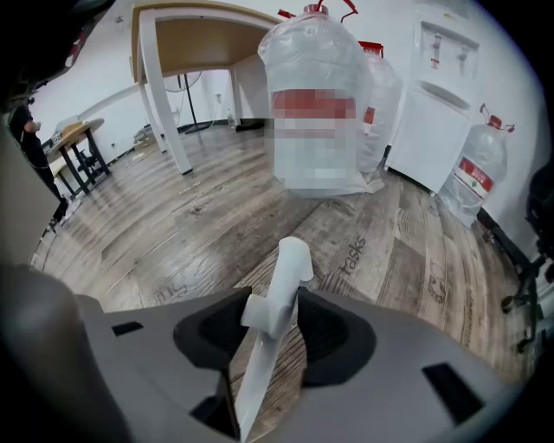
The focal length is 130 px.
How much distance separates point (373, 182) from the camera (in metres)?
0.343

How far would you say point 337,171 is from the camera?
11.98 inches

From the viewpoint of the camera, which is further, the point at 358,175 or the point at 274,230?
the point at 358,175

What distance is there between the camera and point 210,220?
0.290 meters

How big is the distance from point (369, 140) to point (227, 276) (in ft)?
1.887

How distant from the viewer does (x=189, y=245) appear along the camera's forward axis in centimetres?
24.4

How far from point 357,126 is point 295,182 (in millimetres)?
219

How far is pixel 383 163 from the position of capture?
20.89 inches

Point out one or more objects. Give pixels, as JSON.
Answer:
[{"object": "big water jug", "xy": [316, 103]}, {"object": "white dustpan handle", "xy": [274, 303]}]

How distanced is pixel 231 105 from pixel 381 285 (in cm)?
181.4

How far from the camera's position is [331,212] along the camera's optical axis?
0.980 ft

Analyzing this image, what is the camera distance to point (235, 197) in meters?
0.345

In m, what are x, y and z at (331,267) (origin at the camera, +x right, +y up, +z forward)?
(0.095, -0.075, 0.209)

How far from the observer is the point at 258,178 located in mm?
410

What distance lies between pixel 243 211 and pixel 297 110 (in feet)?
0.836

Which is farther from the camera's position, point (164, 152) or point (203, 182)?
point (164, 152)

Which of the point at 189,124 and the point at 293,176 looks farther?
the point at 189,124

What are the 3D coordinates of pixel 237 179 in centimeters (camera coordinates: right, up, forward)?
(-12.9, 14.8, 41.2)
